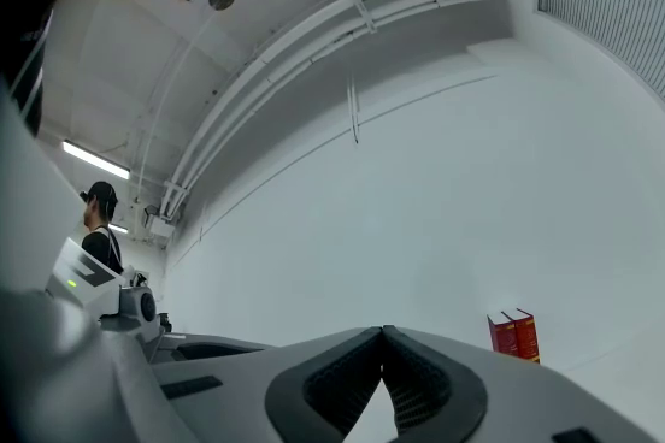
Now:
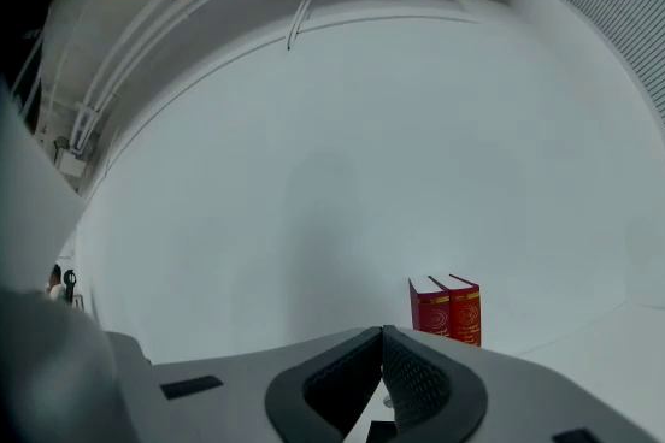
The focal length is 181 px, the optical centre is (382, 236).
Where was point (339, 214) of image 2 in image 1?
[431, 275]
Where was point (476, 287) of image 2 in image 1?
[531, 316]
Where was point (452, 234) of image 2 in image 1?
[515, 278]
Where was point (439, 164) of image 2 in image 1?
[497, 226]
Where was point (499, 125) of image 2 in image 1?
[538, 180]
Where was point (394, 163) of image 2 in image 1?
[465, 232]
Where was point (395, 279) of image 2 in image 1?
[477, 316]
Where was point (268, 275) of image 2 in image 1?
[382, 321]
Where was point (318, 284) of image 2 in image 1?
[422, 325]
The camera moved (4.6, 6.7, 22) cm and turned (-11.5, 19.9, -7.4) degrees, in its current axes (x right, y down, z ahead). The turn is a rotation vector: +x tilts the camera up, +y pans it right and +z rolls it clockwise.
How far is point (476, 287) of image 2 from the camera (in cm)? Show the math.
Same point in image 1: (531, 316)
Lens distortion: too large to triangulate
Depth by eye ≈ 25.6 cm
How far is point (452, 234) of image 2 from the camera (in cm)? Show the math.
Same point in image 1: (515, 278)
Lens distortion: too large to triangulate
Depth by eye ≈ 42.7 cm
